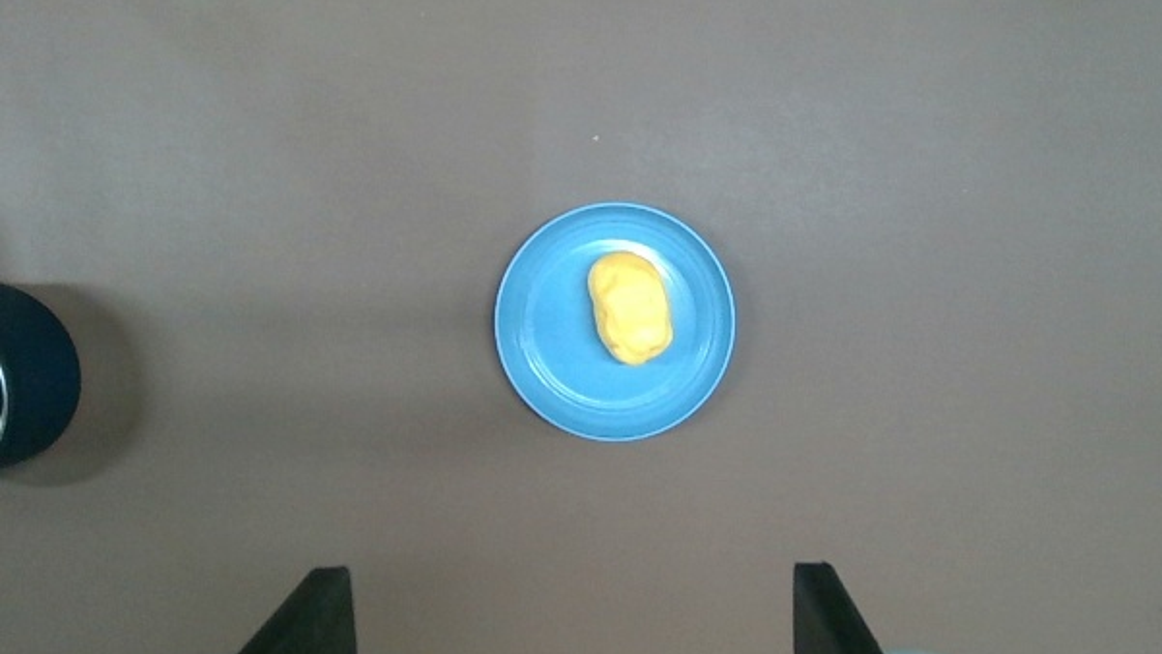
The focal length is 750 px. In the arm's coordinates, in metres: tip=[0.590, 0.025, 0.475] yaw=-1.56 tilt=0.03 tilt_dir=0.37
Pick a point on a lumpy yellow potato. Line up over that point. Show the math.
Lumpy yellow potato: pixel (629, 297)
Spot straight below the gripper: (610, 332)
Offset right in the image ≈ 0.015 m
Offset up in the image ≈ 0.029 m
Image right, in the arm's axes = (cos(yaw), sin(yaw)) = (cos(-1.56), sin(-1.56)) = (0.011, -1.000)
Image up, in the arm's axes = (-sin(yaw), cos(yaw)) = (1.000, 0.011)
Move = offset right × image right + offset up × image up = 0.015 × (0.011, -1.000) + 0.029 × (1.000, 0.011) = (0.029, -0.015) m
Target = tip + move = (0.590, 0.025) + (0.029, -0.015) = (0.619, 0.010) m
Distance to move = √(0.029² + (-0.015)²) = 0.033 m
Lined up to begin with (within 0.02 m)? 0.033 ≥ 0.02, so no
